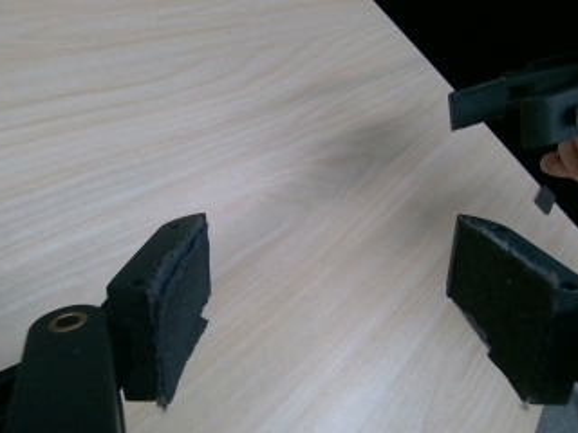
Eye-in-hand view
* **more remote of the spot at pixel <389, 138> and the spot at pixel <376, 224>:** the spot at pixel <389, 138>
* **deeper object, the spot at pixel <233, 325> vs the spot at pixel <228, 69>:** the spot at pixel <228, 69>
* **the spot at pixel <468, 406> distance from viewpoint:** 260 mm
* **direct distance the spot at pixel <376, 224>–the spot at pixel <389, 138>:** 104 mm
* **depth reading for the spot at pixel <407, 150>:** 369 mm
